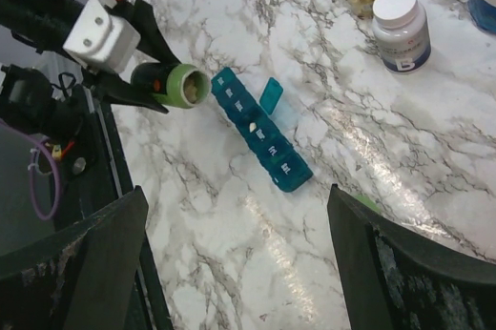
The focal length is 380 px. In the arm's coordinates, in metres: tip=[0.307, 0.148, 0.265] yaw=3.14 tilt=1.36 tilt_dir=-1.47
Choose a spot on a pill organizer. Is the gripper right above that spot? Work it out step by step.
Pill organizer: pixel (285, 166)
Spot straight below the gripper: (366, 278)
Gap right in the image ≈ -0.064 m
Gap up in the image ≈ 0.119 m
Image right, in the arm's axes = (cos(yaw), sin(yaw)) = (cos(3.14), sin(3.14)) = (-1.000, 0.002)
Image up, in the arm's axes = (-sin(yaw), cos(yaw)) = (-0.002, -1.000)
Move = gap right * image right + gap up * image up = -0.064 * (-1.000, 0.002) + 0.119 * (-0.002, -1.000) = (0.064, -0.119) m
New position = tip + move = (0.307, 0.148) + (0.064, -0.119) = (0.371, 0.029) m
Distance to move = sqrt(0.064^2 + (-0.119)^2) = 0.135 m
Lined up (within 0.02 m)? 0.135 >= 0.02, so no
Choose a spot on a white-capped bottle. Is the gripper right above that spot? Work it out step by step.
White-capped bottle: pixel (400, 28)
Spot straight below the gripper: (366, 278)
Gap right in the image ≈ 0.079 m
Gap up in the image ≈ 0.209 m
Image right, in the arm's axes = (cos(yaw), sin(yaw)) = (cos(3.14), sin(3.14)) = (-1.000, 0.002)
Image up, in the arm's axes = (-sin(yaw), cos(yaw)) = (-0.002, -1.000)
Move = gap right * image right + gap up * image up = 0.079 * (-1.000, 0.002) + 0.209 * (-0.002, -1.000) = (-0.079, -0.209) m
New position = tip + move = (0.307, 0.148) + (-0.079, -0.209) = (0.228, -0.061) m
Distance to move = sqrt((-0.079)^2 + (-0.209)^2) = 0.223 m
Lined up (within 0.02 m)? 0.223 >= 0.02, so no
